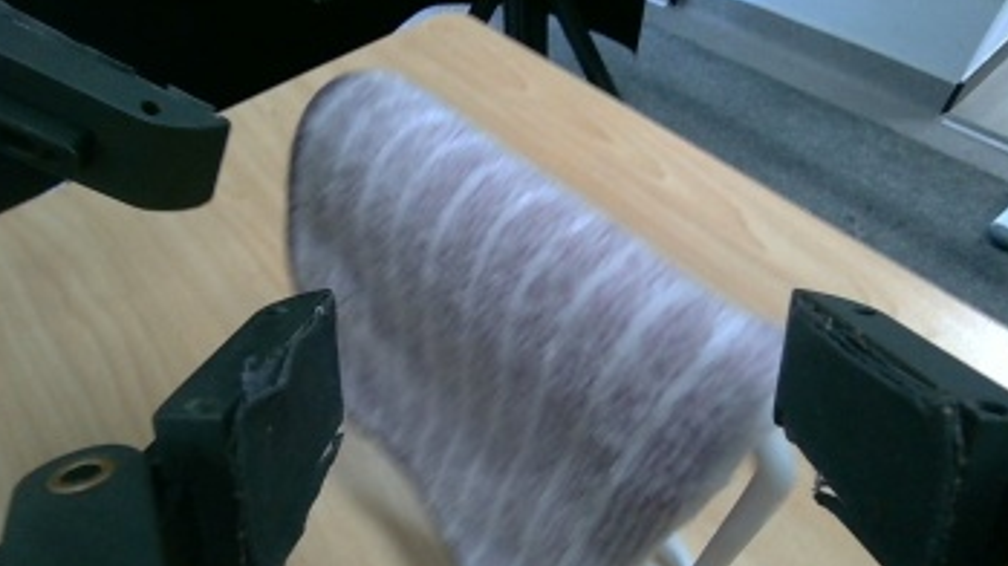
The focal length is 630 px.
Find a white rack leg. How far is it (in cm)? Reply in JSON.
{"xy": [735, 532], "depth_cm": 13.6}
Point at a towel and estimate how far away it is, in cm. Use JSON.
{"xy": [529, 379], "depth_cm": 14.3}
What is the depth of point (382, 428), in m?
0.20
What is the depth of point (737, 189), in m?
0.42
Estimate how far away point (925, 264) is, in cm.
115.9
